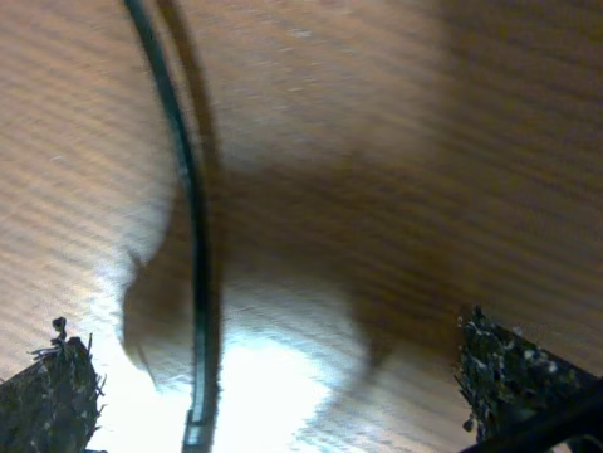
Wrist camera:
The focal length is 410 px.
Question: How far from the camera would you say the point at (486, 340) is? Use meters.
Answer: Approximately 0.094 m

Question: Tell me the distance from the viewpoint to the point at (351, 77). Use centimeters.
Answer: Approximately 9.2 cm

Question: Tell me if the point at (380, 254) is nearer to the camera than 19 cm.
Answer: Yep

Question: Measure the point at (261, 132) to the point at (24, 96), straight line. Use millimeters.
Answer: Approximately 62 mm

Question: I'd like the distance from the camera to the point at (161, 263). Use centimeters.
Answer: Approximately 10.2 cm

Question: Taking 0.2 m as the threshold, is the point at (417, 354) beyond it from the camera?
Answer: Nope

